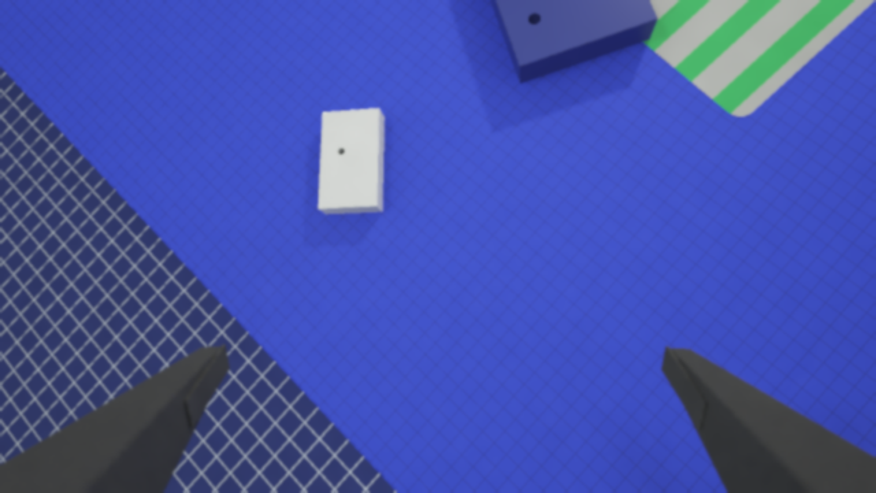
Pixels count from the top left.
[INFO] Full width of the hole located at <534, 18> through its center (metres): 0.009
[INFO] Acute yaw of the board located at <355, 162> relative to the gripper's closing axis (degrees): 90
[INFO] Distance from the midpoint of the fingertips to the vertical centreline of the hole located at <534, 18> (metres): 0.225
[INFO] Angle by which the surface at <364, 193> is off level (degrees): 0
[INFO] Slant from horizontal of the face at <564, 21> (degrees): 0
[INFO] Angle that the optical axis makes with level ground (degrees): 76
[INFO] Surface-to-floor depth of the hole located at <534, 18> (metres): 0.008
